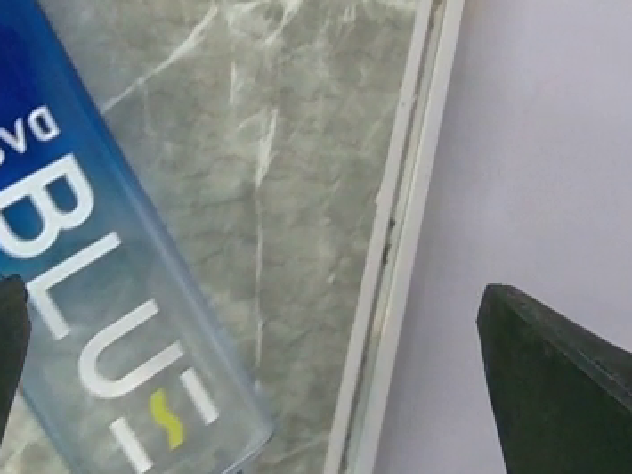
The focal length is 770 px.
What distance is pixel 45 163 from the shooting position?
0.209 metres

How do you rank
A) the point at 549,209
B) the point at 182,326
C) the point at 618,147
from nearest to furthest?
the point at 182,326 < the point at 618,147 < the point at 549,209

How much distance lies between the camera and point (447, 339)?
1.199 ft

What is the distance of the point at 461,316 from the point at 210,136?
0.484 feet

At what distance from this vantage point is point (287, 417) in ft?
1.049

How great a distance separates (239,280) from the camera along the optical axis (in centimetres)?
30.6

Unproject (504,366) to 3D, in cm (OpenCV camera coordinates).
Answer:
(3.3, 2.2, 13.7)

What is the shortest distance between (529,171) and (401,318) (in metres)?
0.087

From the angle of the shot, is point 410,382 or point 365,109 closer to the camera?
point 365,109

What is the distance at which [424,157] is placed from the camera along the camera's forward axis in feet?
1.173

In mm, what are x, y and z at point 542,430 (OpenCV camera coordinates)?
(34, 29, 118)

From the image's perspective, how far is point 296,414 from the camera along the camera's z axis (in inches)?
12.69

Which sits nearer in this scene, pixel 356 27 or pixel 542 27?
pixel 356 27

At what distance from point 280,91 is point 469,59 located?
4.28 inches

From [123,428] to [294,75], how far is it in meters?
0.159

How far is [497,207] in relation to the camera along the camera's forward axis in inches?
14.01

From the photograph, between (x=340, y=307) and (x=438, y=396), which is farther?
(x=438, y=396)

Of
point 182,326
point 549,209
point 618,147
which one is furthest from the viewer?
point 549,209

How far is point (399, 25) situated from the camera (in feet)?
1.116

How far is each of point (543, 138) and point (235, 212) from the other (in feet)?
0.458

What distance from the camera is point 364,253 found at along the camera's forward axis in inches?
13.19

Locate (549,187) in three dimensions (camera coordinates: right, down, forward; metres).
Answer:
(0.098, -0.021, 0.331)

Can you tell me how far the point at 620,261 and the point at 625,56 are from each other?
8.4cm
